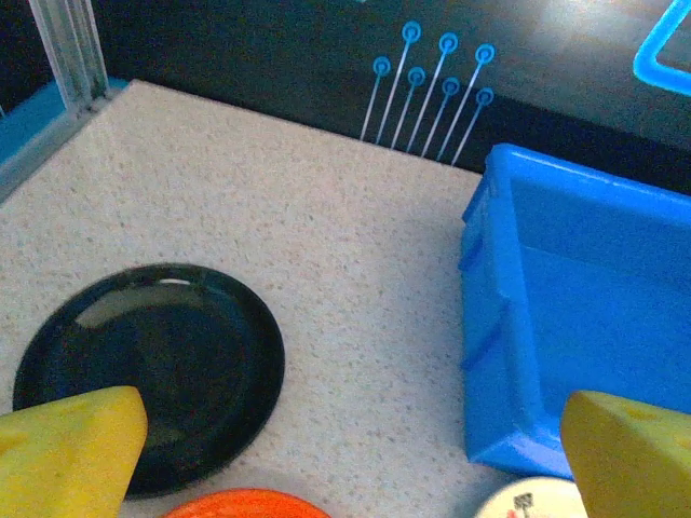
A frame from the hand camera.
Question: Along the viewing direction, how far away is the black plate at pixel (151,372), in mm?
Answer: 264

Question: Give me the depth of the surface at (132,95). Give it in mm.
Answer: 449

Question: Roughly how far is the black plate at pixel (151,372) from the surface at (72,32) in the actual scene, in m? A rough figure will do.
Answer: 0.38

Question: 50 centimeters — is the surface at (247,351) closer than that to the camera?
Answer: yes

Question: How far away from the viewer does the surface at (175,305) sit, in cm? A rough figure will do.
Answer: 29

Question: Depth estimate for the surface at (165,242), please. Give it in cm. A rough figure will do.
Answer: 33

